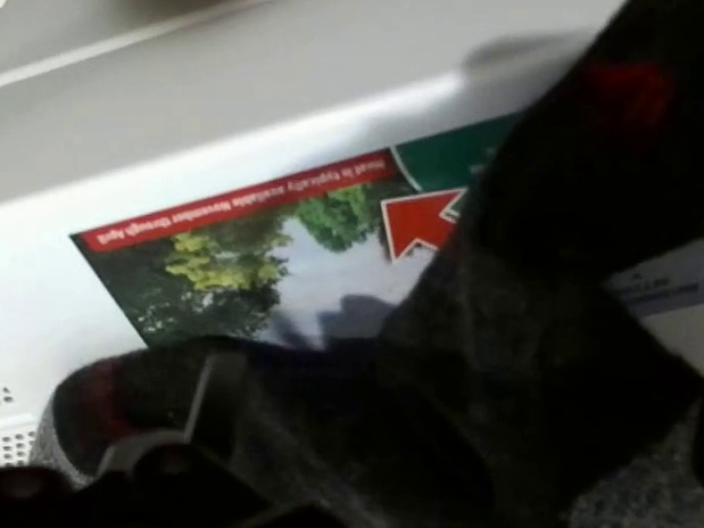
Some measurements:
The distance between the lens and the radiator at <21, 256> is 214 millimeters.
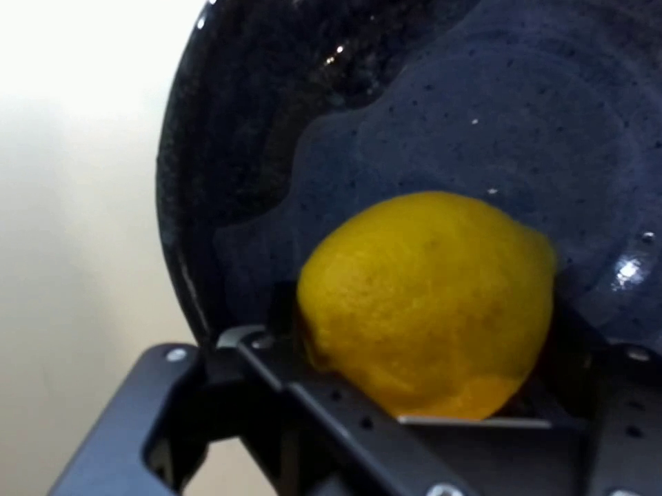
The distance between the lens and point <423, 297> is 130 millimeters.
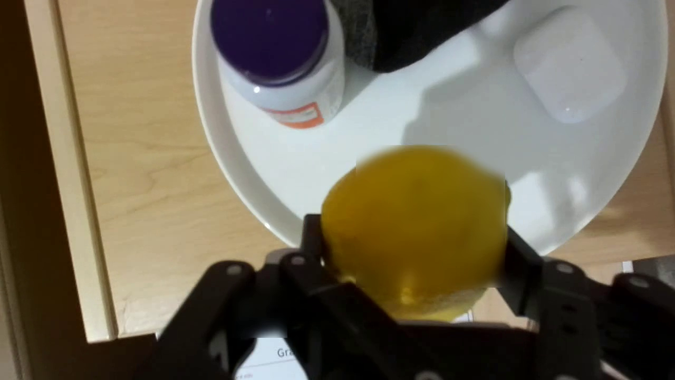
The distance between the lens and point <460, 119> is 238 millimeters.
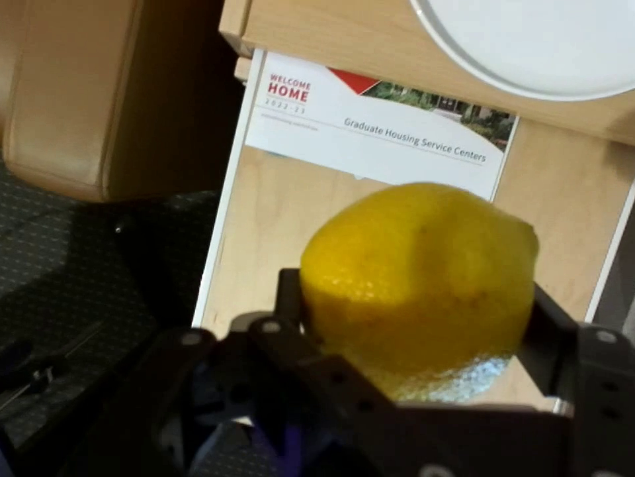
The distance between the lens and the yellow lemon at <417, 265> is 131 millimeters.
